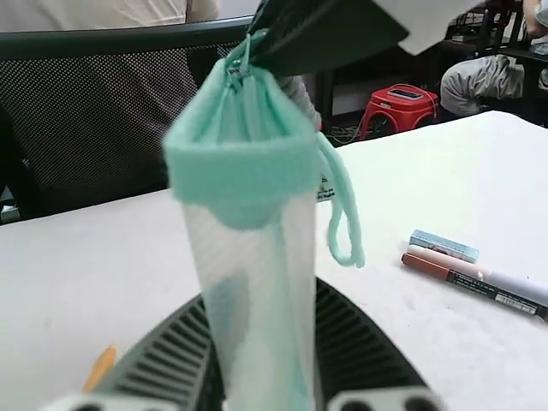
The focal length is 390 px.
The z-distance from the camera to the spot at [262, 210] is 10.7 cm.
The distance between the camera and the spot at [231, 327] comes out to 12.3 cm.
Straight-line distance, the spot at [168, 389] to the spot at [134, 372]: 1.1 cm.
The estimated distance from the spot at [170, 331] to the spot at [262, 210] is 5.2 cm.
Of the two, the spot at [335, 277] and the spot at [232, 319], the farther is the spot at [335, 277].
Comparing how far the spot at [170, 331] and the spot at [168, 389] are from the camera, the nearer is the spot at [168, 389].
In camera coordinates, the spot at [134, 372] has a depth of 10.7 cm.
